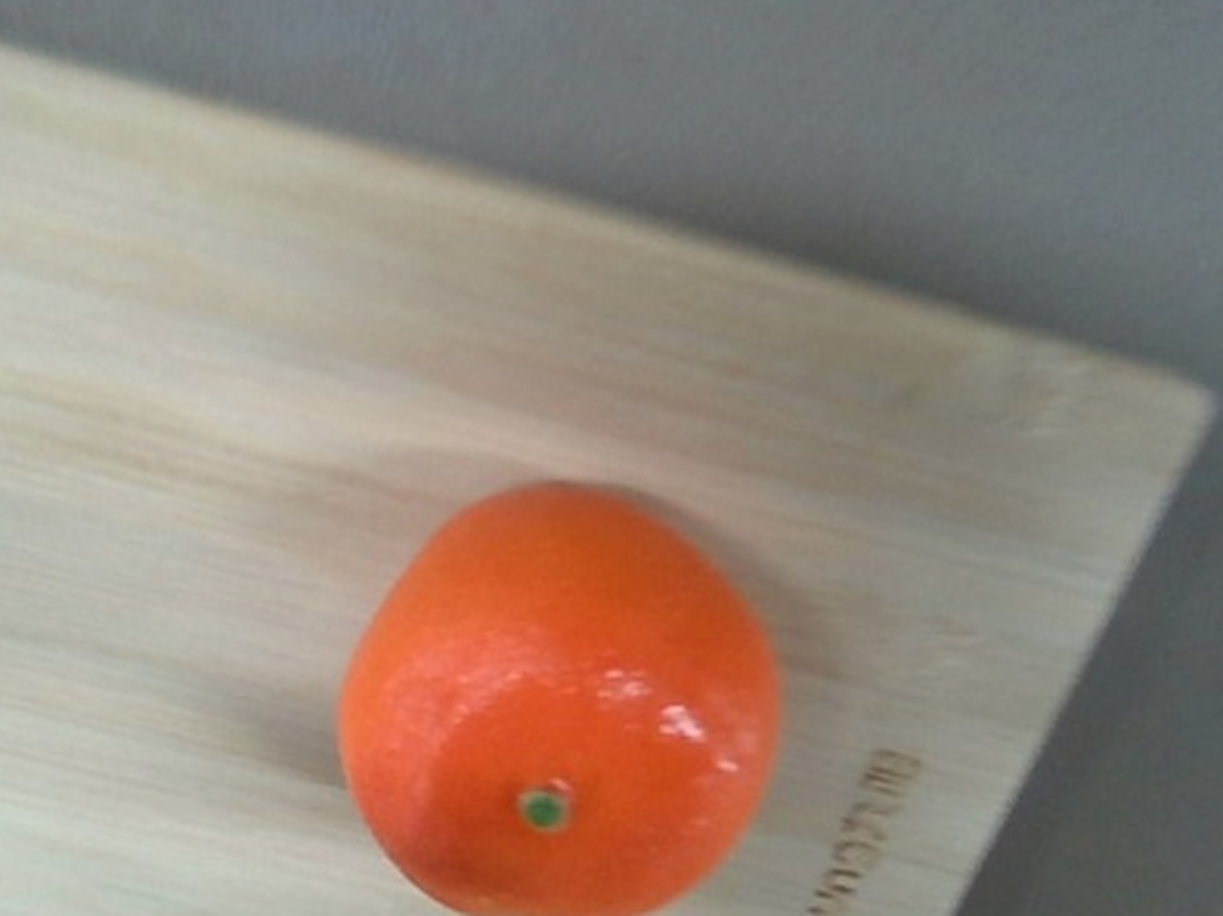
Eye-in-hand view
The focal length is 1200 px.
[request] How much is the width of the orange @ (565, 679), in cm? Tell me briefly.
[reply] 7.1 cm wide.
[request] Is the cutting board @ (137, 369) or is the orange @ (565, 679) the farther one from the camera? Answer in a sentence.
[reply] The more distant is the cutting board.
